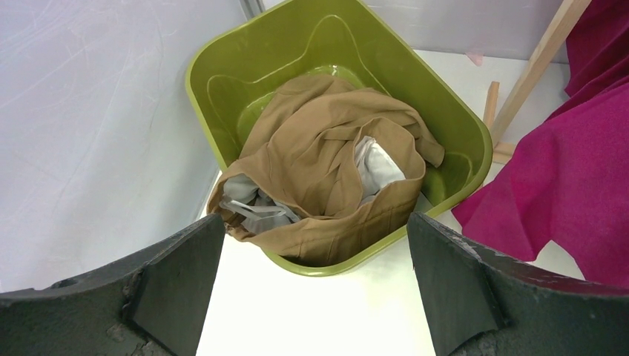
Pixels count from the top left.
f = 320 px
Input: Give the pixel coordinates of the green bin.
Output: 452,110
Input: Depth to pixel 295,271, please. A rough figure will do. Spell it out.
Output: Thirty-one centimetres
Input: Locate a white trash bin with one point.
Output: No white trash bin in this image
